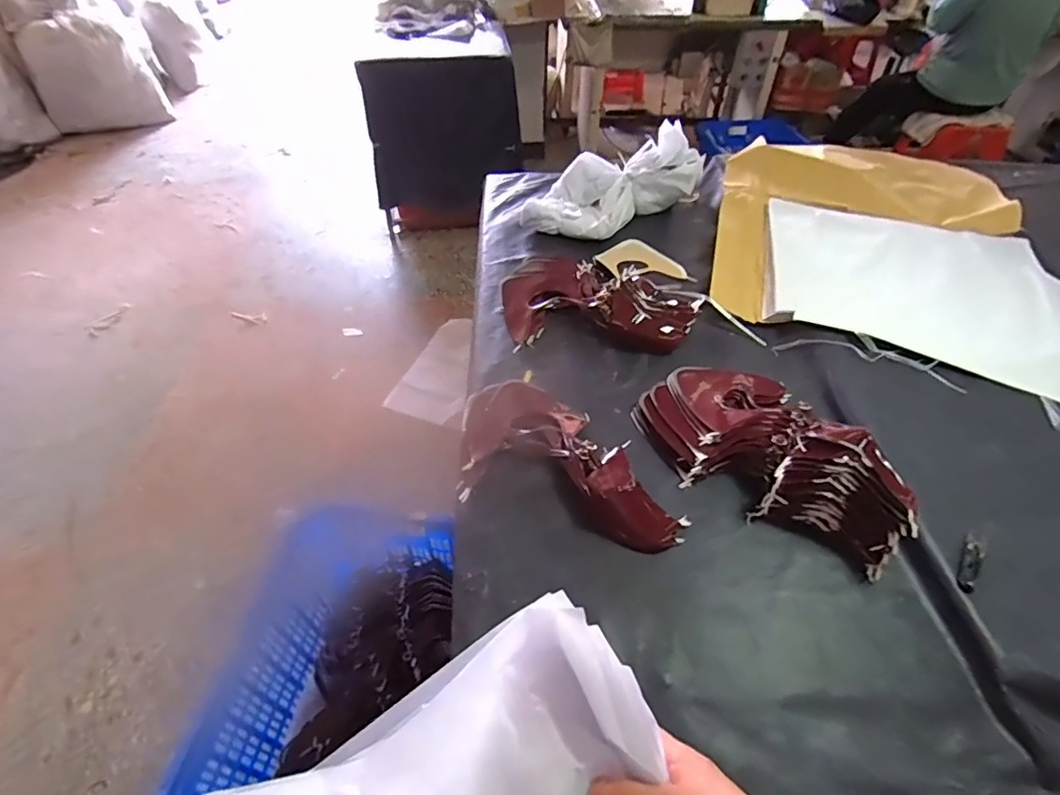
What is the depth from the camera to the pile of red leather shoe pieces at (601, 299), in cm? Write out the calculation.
Opposite edges: (500, 293), (703, 302)
True size across the view: about 37.2 cm
Apparent size = sqrt((703 - 500)^2 + (302 - 293)^2) = 203 px
Focal length: about 540 px
Distance from the camera = focal length * true size / apparent size = 540 * 37.2 / 203 = 99.0 cm
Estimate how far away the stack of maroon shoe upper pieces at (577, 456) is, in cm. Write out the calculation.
Opposite edges: (461, 459), (690, 523)
True size across the view: about 33.2 cm
Apparent size = sqrt((690 - 461)^2 + (523 - 459)^2) = 238 px
Distance from the camera = focal length * true size / apparent size = 540 * 33.2 / 238 = 75.3 cm
